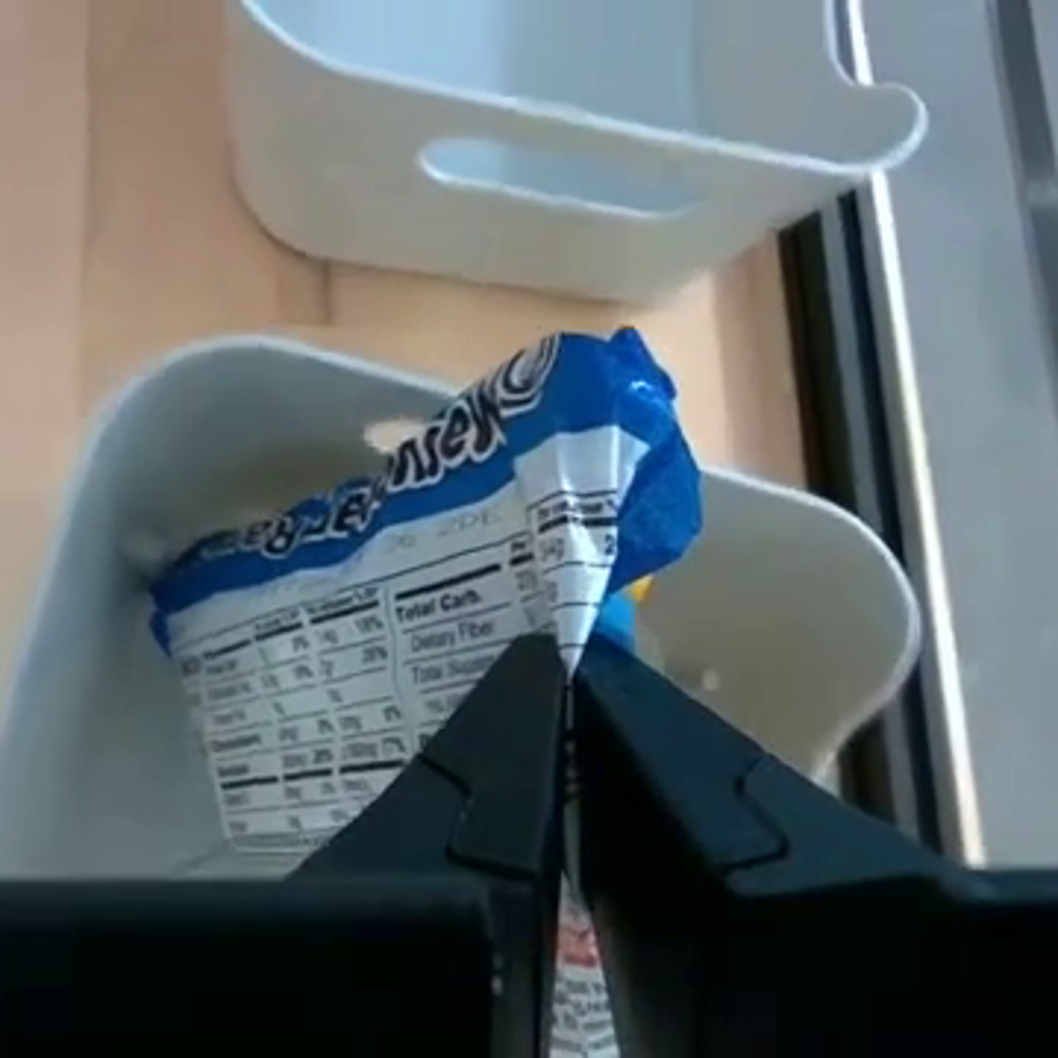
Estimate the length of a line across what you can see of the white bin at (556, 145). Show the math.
Actual size ≈ 13.5 cm
Edge pixels: (236, 149), (912, 149)
Size in the image = 912 - 236 = 676 px
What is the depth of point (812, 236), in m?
0.27
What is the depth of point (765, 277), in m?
0.27
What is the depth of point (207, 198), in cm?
22.7
